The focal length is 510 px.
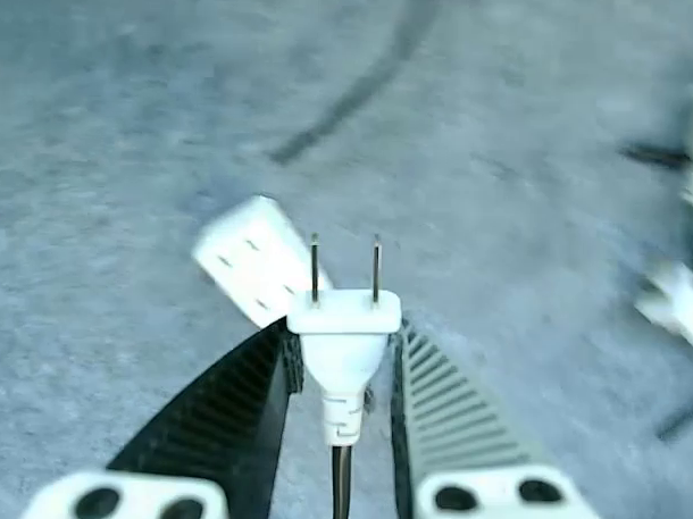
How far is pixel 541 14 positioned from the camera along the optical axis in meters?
0.163

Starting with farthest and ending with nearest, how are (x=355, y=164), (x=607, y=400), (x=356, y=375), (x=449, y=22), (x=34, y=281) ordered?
1. (x=607, y=400)
2. (x=34, y=281)
3. (x=355, y=164)
4. (x=449, y=22)
5. (x=356, y=375)

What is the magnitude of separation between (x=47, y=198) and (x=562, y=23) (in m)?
0.189

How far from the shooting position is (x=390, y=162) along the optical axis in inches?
7.27

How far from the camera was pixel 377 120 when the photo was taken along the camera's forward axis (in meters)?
0.178

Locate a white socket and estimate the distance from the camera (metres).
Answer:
(255, 260), 0.182 metres

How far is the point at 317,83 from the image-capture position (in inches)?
6.78

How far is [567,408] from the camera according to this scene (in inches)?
9.28

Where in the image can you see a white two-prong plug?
(345, 327)

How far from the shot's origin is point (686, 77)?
6.74 inches

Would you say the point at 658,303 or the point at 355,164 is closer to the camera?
the point at 355,164

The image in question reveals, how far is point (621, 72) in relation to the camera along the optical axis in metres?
0.171

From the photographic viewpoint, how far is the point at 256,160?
184 millimetres

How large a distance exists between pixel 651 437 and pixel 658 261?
0.308 feet

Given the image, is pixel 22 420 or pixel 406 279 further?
pixel 22 420

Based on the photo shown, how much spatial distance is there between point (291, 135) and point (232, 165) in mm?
24

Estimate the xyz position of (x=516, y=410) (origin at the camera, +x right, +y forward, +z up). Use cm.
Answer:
(7.8, 23.6, -6.9)

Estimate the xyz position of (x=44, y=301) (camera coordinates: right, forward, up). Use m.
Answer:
(-0.124, 0.211, -0.017)

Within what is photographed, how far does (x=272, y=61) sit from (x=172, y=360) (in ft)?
0.436
